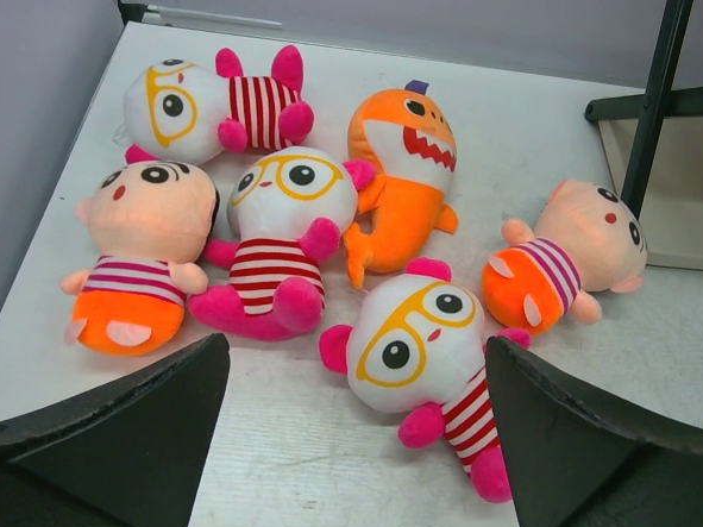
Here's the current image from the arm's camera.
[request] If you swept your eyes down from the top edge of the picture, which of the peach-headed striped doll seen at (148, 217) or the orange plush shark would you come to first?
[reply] The orange plush shark
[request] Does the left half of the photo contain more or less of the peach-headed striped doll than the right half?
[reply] More
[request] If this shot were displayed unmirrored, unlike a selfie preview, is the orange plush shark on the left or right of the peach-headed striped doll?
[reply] Right
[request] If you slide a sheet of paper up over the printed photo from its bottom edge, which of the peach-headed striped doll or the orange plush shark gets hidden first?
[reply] The peach-headed striped doll
